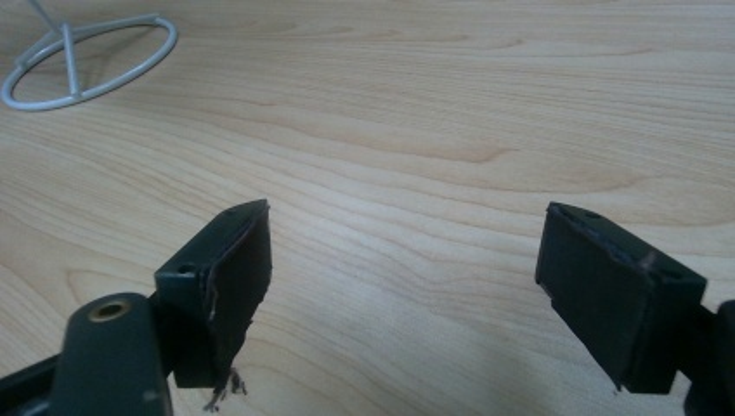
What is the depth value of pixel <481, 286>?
12.8 centimetres.

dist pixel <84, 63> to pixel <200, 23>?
9.9 centimetres.

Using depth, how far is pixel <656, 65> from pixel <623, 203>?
10.0 centimetres.

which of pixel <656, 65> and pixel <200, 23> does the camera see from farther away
Pixel <200, 23>.

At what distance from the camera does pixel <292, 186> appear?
17.4 centimetres.

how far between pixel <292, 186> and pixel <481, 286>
9.4 centimetres.

